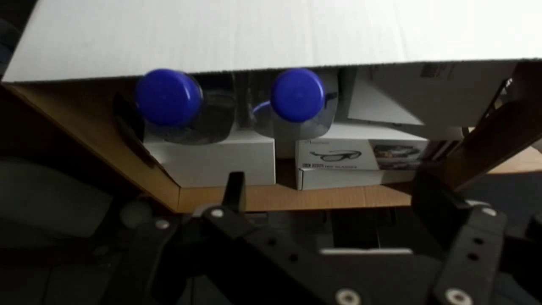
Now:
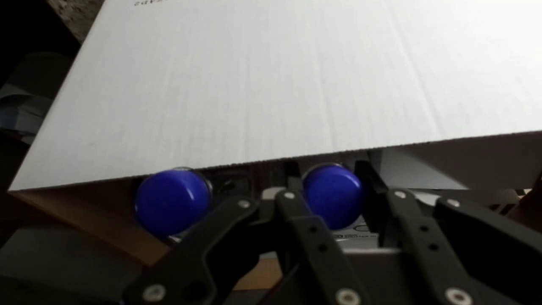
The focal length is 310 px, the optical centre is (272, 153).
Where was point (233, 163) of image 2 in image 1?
[223, 70]
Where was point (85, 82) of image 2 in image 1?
out of view
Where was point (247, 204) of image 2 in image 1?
on the gripper
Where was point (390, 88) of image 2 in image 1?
[368, 15]
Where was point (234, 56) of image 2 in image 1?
out of view
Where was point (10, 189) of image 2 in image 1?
[3, 80]
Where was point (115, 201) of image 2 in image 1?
[100, 111]
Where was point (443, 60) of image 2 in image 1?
out of view
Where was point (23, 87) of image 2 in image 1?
out of view
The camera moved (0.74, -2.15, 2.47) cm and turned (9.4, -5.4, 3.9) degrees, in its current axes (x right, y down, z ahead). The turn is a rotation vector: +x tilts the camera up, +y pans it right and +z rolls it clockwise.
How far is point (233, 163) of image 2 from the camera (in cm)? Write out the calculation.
In image 1: (223, 70)
Lens distortion: small
Without the rotation = (223, 70) rotated by (-9.4, 5.4, -3.9) degrees = (250, 126)
Parallax in y = 126 - 163 = -37 px
Pixels from centre = 126 - 153 = -27 px
Depth = (focal length * move down - pixels from centre * move ahead) / parallax = (310 * (-2.15) - (-27) * 2.47) / (-37) = (-666.5 - (-66.69)) / (-37) = -599.81 / (-37) = 16.2 cm
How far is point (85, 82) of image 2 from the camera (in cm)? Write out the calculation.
In image 1: out of view, so can't triangulate
Depth by eye ≈ 21.9 cm
